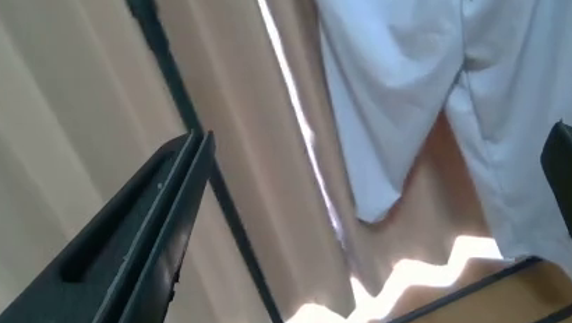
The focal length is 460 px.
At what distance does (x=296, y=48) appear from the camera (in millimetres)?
792

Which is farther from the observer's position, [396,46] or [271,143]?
[271,143]

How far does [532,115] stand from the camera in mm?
630

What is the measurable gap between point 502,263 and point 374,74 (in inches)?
24.21

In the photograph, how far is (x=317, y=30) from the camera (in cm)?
78.8

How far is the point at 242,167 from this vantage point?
93.4 centimetres

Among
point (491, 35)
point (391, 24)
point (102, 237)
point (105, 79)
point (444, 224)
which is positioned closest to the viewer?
point (102, 237)

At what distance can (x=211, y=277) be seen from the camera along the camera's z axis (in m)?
1.01

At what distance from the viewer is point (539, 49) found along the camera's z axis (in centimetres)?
57.1

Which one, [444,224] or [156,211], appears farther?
[444,224]

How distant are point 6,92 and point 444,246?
2.990ft

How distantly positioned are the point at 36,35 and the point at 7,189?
29.0 centimetres

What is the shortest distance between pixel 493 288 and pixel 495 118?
50.3 centimetres

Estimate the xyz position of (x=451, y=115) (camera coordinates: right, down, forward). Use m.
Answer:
(0.268, -0.075, 0.715)

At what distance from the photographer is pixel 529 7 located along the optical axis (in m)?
0.54

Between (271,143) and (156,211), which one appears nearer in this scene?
(156,211)

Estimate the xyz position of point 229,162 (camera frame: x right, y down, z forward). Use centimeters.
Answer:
(-10.8, 0.3, 91.8)

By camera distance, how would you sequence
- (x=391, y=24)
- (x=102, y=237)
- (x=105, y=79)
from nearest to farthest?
(x=102, y=237) → (x=391, y=24) → (x=105, y=79)

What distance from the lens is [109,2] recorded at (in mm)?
731

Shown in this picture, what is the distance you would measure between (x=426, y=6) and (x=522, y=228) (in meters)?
0.41

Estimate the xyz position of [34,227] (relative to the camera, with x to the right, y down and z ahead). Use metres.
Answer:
(-0.460, 0.121, 0.900)

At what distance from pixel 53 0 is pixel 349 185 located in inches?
23.15

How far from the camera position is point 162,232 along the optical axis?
4.87 inches
